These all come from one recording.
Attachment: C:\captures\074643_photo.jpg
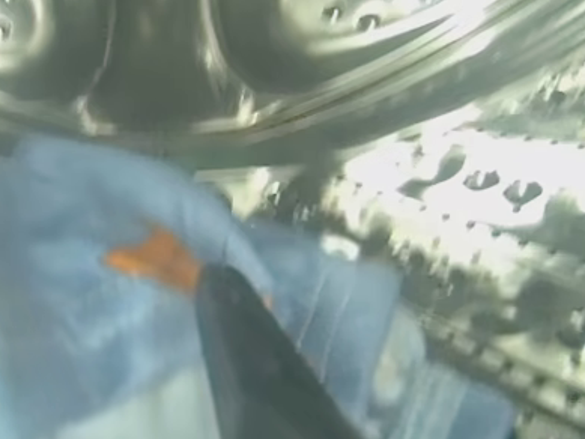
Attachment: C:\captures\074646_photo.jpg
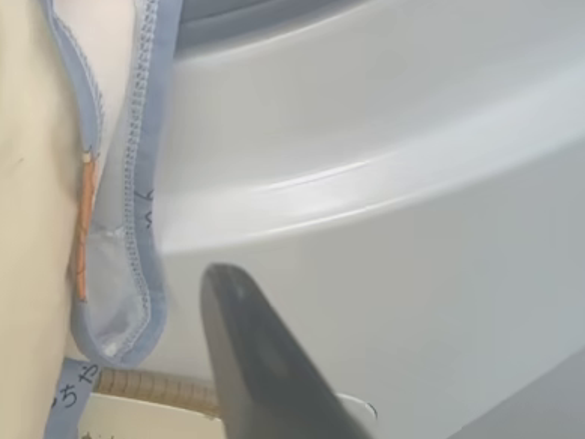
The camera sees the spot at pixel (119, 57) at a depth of 8 in.
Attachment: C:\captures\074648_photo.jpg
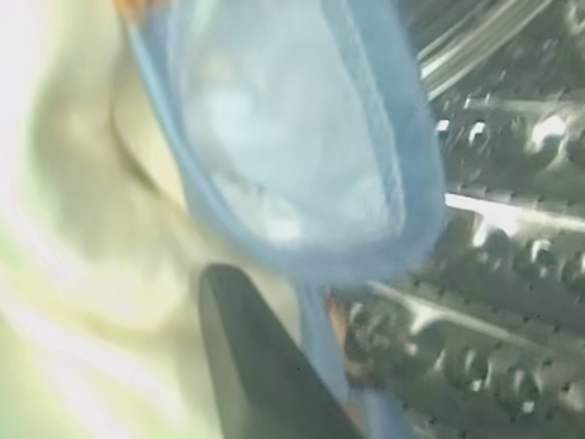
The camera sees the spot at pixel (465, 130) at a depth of 13 in.
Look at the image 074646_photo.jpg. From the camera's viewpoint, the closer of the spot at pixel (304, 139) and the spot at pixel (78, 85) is the spot at pixel (78, 85).
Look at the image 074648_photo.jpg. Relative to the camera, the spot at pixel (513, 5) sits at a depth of 13 in.
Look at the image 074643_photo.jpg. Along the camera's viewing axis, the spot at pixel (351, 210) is 14 in out.
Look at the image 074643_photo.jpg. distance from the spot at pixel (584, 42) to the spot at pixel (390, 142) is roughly 3 in
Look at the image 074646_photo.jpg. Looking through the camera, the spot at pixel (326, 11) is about 9 in away.
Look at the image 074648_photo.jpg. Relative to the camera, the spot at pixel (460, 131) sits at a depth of 13 in.
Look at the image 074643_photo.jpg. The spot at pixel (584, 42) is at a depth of 13 in.
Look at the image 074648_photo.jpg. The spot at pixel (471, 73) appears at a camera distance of 14 in.
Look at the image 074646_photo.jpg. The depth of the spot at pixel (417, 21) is 10 in.
